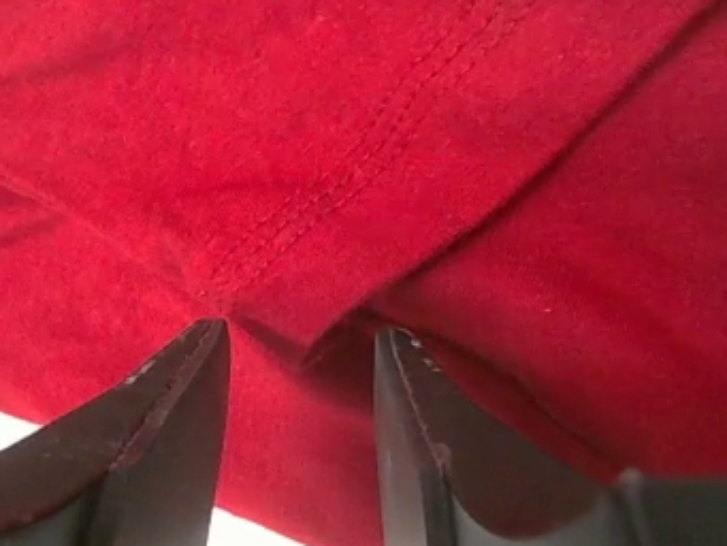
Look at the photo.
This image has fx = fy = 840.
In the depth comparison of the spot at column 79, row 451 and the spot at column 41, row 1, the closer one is the spot at column 79, row 451.
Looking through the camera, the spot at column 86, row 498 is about 7.6cm away.
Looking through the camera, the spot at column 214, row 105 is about 16.2cm away.
